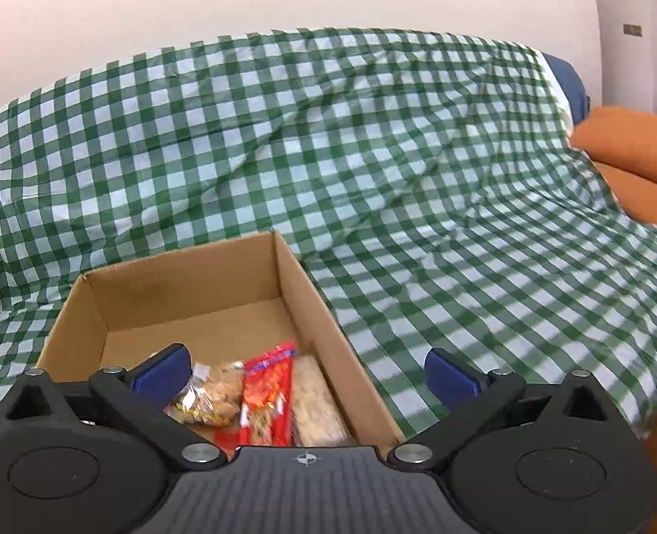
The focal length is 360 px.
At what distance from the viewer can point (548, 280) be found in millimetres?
540

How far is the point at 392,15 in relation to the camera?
30.33 inches

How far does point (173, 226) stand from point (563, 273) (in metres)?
0.73

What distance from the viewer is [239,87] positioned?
2.099 feet

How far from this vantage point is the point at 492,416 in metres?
0.07

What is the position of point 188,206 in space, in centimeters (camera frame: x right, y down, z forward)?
(-26.4, -11.4, 64.1)

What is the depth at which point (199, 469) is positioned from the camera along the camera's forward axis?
0.171ft

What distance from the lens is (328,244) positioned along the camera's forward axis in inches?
25.64

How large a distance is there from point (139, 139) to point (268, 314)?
434 mm

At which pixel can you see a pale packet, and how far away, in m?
(314, 404), 0.307 m

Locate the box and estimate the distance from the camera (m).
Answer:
(176, 273), 0.447 m

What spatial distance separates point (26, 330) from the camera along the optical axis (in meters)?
0.47

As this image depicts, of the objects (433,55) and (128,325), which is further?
(433,55)

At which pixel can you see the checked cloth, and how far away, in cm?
[359, 157], 72.8 cm

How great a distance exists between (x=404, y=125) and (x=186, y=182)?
48.5cm

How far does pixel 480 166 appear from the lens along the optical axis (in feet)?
2.67

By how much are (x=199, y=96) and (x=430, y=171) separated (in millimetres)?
515

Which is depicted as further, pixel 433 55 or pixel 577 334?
pixel 433 55

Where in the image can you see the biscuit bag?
[210, 396]

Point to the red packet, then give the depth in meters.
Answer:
(267, 389), 0.330 meters

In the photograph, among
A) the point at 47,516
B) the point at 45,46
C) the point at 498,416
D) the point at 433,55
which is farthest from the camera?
the point at 433,55

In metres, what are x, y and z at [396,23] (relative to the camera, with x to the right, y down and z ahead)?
(0.188, -0.637, 0.782)
